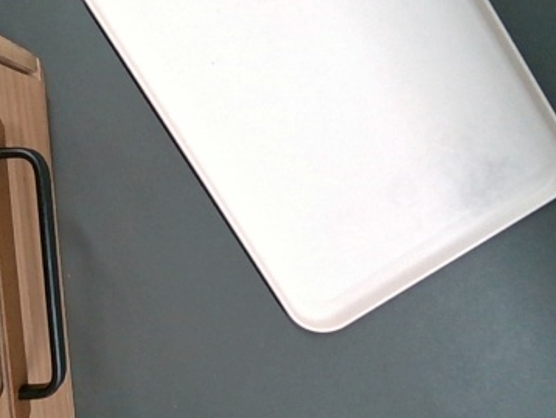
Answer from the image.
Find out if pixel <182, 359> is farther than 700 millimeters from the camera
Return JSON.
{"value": false}
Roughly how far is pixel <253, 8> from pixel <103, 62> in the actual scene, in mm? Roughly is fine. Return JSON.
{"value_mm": 132}
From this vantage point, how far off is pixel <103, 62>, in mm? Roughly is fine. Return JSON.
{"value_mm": 490}
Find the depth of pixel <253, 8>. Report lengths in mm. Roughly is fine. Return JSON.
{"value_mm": 497}
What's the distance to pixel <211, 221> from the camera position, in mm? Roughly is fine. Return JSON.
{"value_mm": 508}
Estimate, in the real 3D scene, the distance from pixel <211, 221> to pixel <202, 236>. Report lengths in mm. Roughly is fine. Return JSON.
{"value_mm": 16}
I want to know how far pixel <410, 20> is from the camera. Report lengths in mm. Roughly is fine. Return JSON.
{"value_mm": 507}
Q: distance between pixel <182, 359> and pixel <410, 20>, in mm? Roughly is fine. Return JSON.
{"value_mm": 342}
